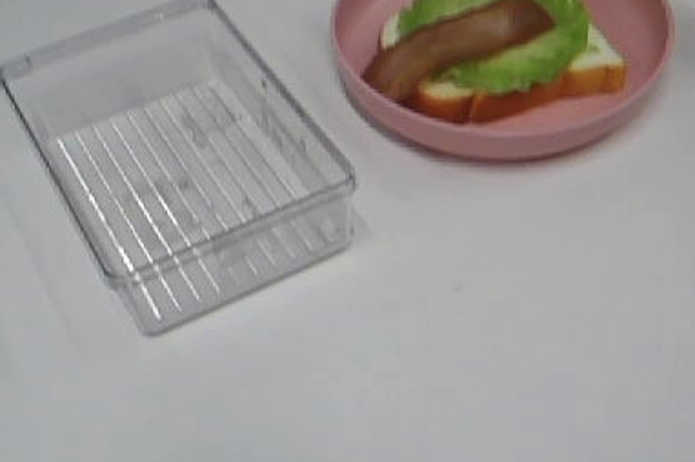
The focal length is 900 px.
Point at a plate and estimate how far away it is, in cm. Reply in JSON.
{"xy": [628, 6], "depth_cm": 57.6}
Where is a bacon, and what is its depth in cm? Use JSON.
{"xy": [495, 28], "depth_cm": 53.6}
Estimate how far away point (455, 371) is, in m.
0.433
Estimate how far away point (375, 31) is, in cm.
58.7
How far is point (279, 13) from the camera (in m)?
0.615
